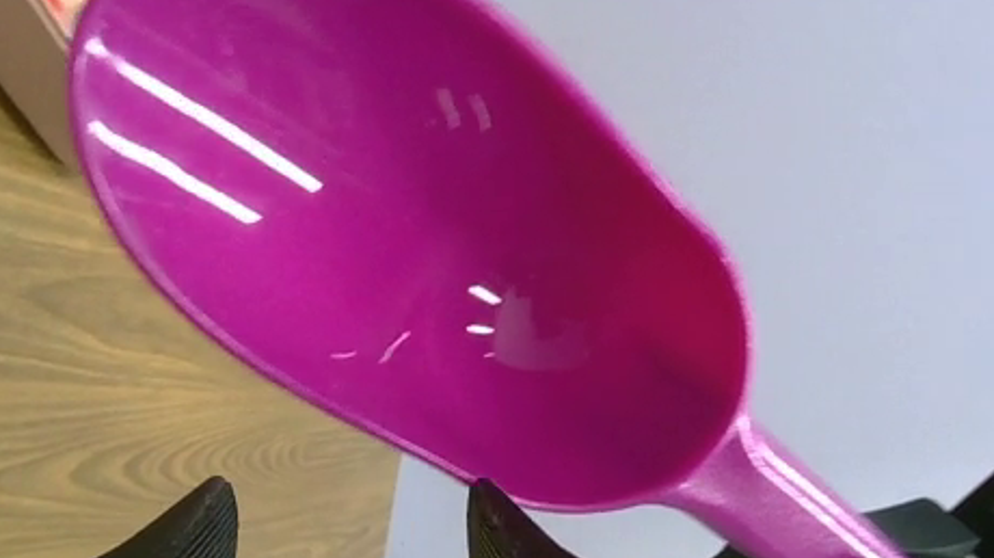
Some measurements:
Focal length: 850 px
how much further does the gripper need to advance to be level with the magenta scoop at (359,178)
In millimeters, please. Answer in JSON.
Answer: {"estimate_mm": 21}
